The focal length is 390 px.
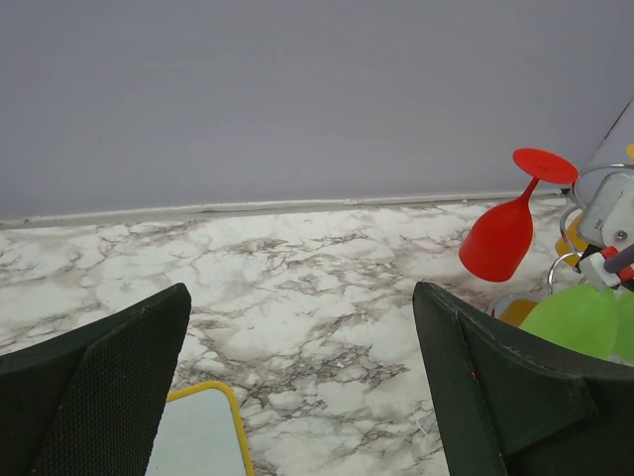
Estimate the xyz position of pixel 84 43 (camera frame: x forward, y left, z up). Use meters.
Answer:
(0.479, 0.294, 0.249)

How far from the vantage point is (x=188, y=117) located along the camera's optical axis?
0.579m

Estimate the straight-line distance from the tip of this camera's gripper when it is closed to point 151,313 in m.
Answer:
0.056

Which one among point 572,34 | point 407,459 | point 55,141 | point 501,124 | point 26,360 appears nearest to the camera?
point 26,360

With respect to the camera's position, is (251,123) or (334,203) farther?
(334,203)

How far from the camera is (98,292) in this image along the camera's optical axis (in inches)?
20.68

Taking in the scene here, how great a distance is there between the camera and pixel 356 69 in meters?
0.590

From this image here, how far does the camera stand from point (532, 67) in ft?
2.183

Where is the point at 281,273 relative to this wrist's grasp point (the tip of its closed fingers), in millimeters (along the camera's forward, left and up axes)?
(447, 52, -27)

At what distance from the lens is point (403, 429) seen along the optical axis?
447mm

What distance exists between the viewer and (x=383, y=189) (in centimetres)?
77.8

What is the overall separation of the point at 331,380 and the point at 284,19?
1.557 feet

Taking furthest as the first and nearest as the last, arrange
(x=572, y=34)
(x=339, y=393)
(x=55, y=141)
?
(x=572, y=34), (x=55, y=141), (x=339, y=393)

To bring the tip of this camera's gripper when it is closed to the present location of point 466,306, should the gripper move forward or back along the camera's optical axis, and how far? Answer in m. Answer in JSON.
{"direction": "back", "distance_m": 0.036}

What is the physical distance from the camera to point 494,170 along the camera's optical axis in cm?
81.7

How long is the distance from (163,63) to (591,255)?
53.5cm

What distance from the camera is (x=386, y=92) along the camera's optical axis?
2.067 ft

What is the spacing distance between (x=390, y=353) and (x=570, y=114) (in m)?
0.616

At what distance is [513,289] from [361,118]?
38.0cm

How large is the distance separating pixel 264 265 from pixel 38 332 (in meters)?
0.300

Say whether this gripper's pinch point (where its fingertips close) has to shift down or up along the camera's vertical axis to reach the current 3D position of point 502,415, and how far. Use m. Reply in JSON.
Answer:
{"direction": "down", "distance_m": 0.017}

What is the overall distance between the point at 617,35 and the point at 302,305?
2.314 ft

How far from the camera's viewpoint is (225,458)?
305 millimetres

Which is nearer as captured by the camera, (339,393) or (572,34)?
(339,393)

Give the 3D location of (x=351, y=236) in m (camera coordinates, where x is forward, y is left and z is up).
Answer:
(0.678, -0.053, 0.012)

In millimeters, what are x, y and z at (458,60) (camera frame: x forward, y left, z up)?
(622, -222, 293)

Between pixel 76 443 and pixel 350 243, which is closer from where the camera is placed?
pixel 76 443
